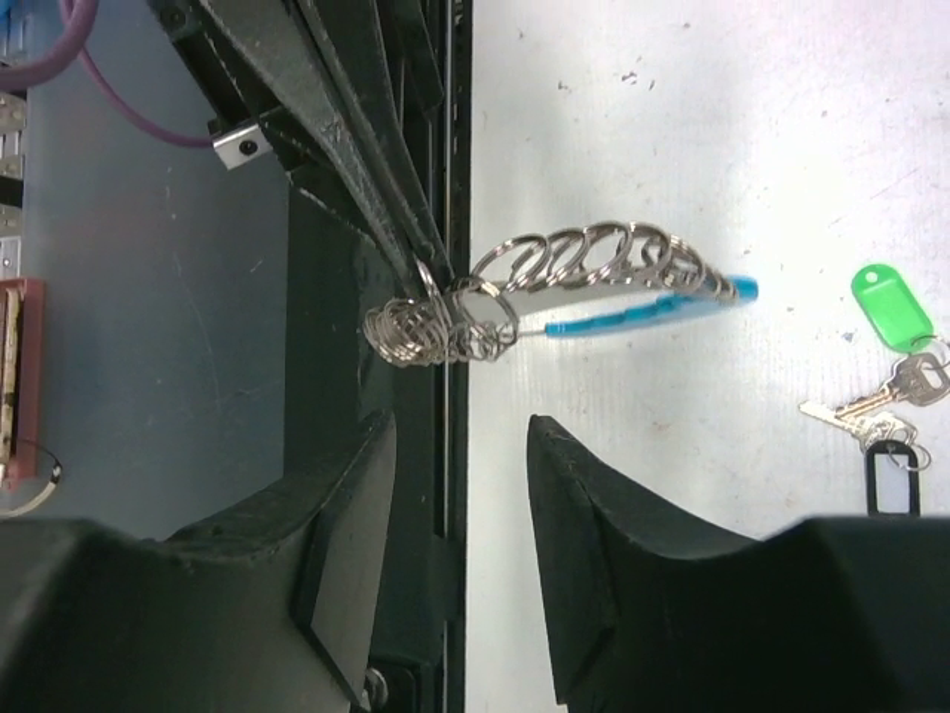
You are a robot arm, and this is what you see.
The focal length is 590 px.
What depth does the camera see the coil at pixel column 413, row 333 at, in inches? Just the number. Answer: 6.5
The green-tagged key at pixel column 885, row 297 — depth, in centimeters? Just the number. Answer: 29.9
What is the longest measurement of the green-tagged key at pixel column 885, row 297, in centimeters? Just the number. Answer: 4.9
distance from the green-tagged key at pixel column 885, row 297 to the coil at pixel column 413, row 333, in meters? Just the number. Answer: 0.267
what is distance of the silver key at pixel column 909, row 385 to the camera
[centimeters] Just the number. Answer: 29.4
